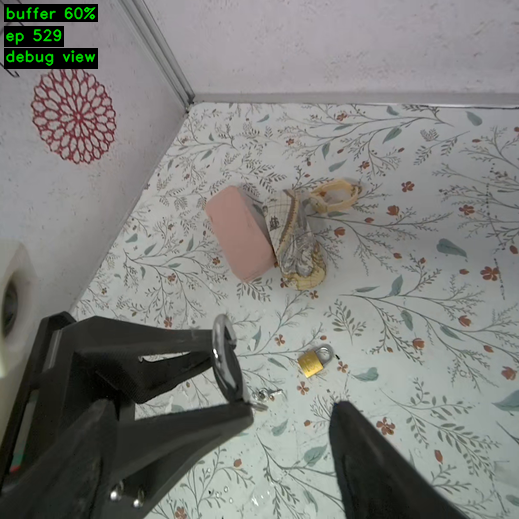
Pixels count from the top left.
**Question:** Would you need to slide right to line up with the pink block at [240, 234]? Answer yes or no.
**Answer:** yes

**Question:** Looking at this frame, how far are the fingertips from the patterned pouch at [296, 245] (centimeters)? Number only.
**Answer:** 33.5

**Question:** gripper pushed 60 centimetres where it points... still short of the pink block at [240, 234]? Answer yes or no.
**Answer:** no

